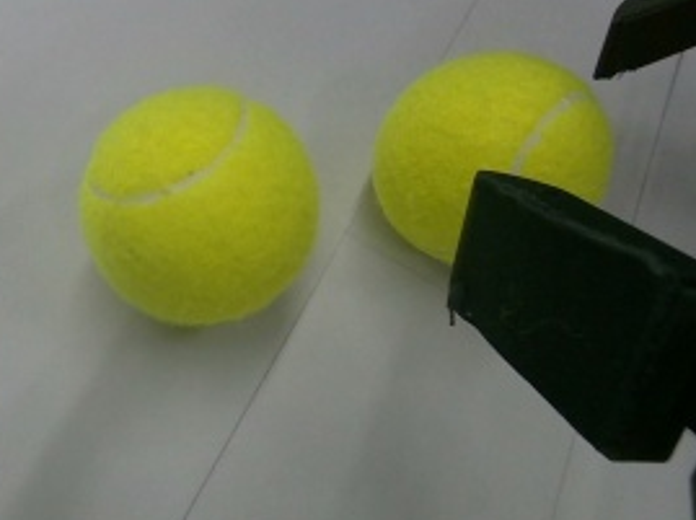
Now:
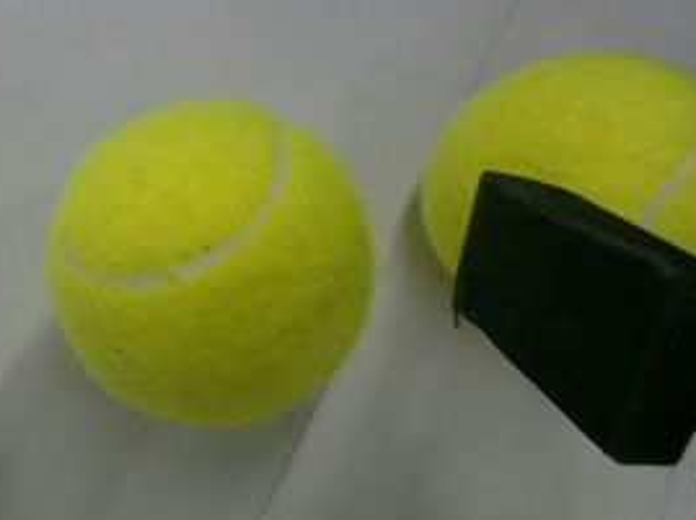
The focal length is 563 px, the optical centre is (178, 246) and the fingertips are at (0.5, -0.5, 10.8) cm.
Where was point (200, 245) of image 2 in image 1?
[186, 171]
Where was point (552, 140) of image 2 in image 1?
[451, 112]
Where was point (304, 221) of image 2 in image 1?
[257, 156]
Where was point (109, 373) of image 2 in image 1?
[125, 272]
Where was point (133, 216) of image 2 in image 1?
[140, 155]
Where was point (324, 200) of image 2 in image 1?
[273, 146]
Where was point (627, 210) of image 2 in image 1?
[501, 158]
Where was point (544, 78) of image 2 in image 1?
[448, 70]
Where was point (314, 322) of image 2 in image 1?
[266, 226]
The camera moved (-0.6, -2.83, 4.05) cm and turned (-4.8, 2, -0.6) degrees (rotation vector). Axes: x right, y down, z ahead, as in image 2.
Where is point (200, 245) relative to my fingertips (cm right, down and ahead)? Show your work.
Same point in image 1: (186, 171)
Lens distortion: small
Without the rotation = (186, 171) rotated by (4.8, -2, 0.6) degrees = (167, 122)
Shift in y = 122 - 245 = -123 px
Pixels from centre = 122 - 246 = -124 px
Depth = (focal length * move down - pixels from centre * move ahead) / shift = (563 * (-2.83) - (-124) * 4.05) / (-123) = (-1593.29 - (-502.2)) / (-123) = -1091.09 / (-123) = 8.9 cm
Right of the camera = (x - centre x) * depth / focal length = (200 - 178) * 8.9 / 563 = 0.3 cm
Down from the camera = (y - centre y) * depth / focal length = (245 - 246) * 8.9 / 563 = 0.0 cm
From the fingertips = (right, down, depth) - fingertips = (0.3, 0.0, 8.9) - (0.5, -0.5, 10.8) = (-0.2, 0.5, -1.9) cm
Is that point where the fingertips would close? yes
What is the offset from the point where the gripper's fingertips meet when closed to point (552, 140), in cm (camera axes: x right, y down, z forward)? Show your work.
Same point in image 1: (451, 112)
Lens distortion: small
Without the rotation = (451, 112) rotated by (4.8, -2, 0.6) degrees = (435, 66)
Shift in x = 435 - 552 = -117 px
Pixels from centre = 435 - 178 = 257 px
Depth = (focal length * move right - pixels from centre * move ahead) / shift = (563 * (-0.6) - 257 * 4.05) / (-117) = (-337.8 - 1040.85) / (-117) = -1378.65 / (-117) = 11.8 cm
Right of the camera = (x - centre x) * depth / focal length = (552 - 178) * 11.8 / 563 = 7.8 cm
Down from the camera = (y - centre y) * depth / focal length = (140 - 246) * 11.8 / 563 = -2.2 cm
From the fingertips = (right, down, depth) - fingertips = (7.8, -2.2, 11.8) - (0.5, -0.5, 10.8) = (7.3, -1.7, 1.0) cm
Is that point where the fingertips would close? no
